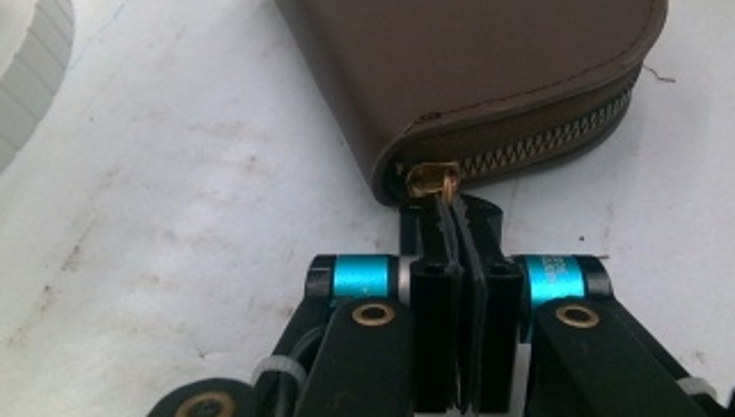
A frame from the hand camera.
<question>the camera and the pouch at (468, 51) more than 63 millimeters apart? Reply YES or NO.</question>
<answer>YES</answer>
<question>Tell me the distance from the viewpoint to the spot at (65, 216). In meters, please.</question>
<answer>around 0.128 meters</answer>
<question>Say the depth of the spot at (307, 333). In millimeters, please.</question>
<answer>around 76 millimeters</answer>
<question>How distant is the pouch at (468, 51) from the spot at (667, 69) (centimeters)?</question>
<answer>around 7.1 centimeters</answer>
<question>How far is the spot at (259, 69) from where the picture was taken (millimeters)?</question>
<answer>around 150 millimeters</answer>
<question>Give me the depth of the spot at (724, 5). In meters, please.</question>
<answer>around 0.150 meters</answer>
